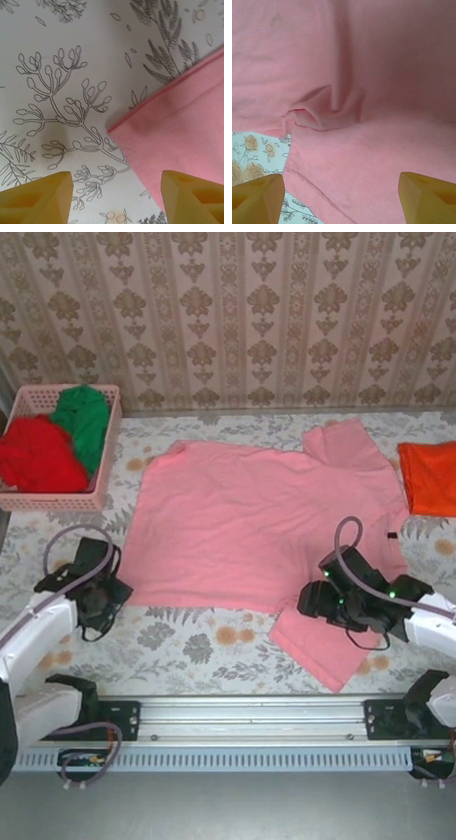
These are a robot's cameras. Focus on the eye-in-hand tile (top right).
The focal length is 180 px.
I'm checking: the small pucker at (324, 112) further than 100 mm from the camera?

Yes

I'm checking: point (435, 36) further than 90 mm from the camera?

Yes

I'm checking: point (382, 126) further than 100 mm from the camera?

Yes

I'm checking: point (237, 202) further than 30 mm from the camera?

Yes

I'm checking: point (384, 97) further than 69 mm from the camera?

Yes

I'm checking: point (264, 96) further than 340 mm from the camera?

No

